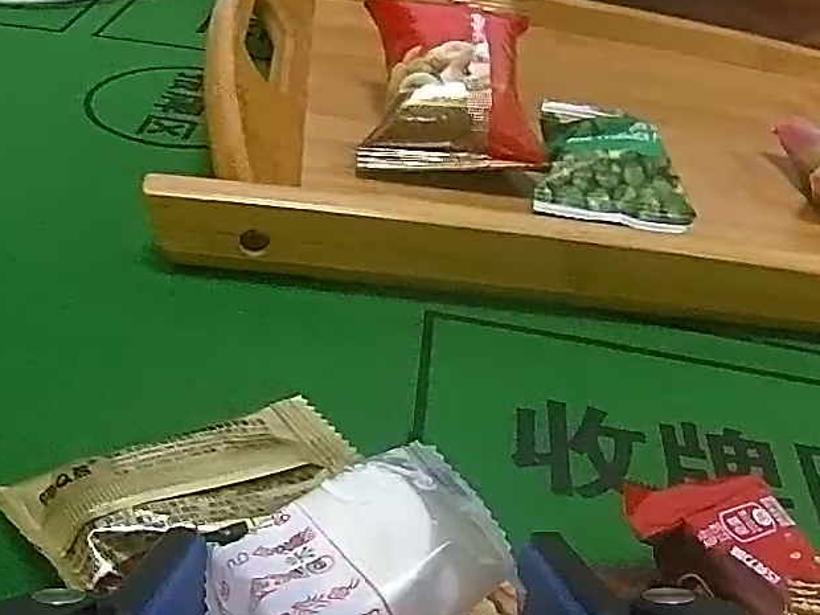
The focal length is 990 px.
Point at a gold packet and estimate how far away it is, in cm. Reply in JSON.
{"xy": [164, 490], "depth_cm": 19.0}
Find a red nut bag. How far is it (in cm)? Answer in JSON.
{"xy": [454, 82], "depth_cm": 31.5}
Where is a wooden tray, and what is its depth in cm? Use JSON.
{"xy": [642, 274], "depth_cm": 27.8}
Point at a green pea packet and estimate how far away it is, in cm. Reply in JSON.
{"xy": [613, 168], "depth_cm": 30.2}
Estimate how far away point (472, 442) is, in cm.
23.6
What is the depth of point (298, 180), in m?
0.305
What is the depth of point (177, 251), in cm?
26.9
